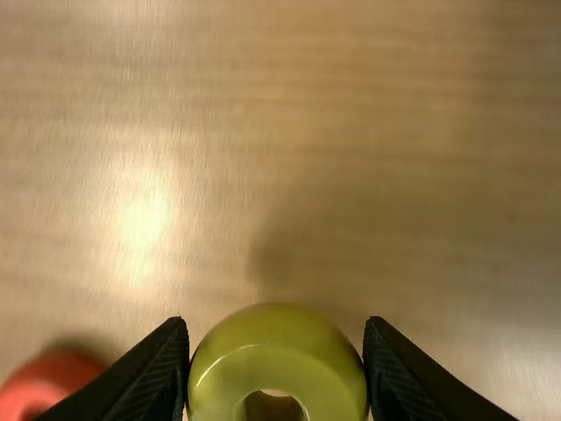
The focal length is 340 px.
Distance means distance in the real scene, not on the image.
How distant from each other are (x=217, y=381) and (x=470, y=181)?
0.312 feet

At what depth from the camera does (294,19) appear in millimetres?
100

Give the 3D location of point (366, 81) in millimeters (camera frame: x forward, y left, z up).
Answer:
(103, -28, 40)

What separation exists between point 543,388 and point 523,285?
0.044 meters

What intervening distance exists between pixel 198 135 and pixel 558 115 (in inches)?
4.35

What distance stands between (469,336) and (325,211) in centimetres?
7.0

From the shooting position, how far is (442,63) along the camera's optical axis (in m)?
0.100

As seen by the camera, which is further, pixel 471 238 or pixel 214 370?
pixel 471 238

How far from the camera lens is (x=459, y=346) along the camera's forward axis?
12.3cm

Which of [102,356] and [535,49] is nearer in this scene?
[535,49]

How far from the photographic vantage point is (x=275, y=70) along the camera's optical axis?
4.11 inches

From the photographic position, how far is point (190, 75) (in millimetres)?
107

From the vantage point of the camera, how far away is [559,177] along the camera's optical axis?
0.105m

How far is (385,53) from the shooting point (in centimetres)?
10.0

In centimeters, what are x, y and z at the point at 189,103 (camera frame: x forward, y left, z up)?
(10.9, 2.7, 3.5)

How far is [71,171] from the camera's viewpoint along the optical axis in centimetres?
11.9

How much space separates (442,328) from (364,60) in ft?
0.315

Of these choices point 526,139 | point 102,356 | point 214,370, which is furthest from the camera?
point 102,356

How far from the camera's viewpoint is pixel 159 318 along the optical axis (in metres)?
0.132

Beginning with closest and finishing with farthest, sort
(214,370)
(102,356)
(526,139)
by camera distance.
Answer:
(214,370)
(526,139)
(102,356)

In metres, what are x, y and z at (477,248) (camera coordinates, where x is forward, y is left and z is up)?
(0.113, -0.068, -0.012)

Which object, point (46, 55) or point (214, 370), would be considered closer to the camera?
point (214, 370)
